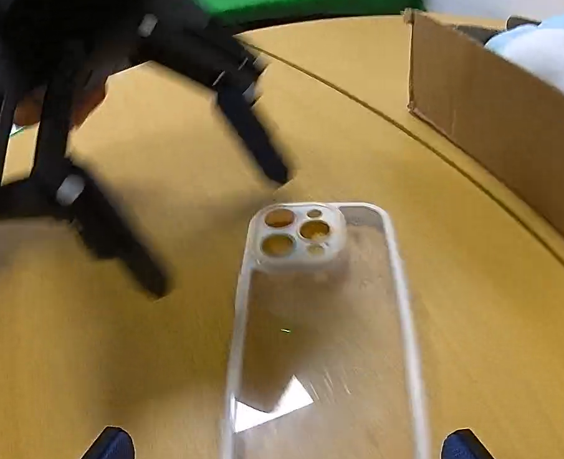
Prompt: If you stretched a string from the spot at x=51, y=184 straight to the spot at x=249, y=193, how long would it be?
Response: around 12.3 cm

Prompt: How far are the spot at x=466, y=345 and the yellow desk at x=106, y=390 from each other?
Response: around 14.4 cm

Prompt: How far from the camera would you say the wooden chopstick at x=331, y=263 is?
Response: I can't tell, because I don't see any wooden chopstick.

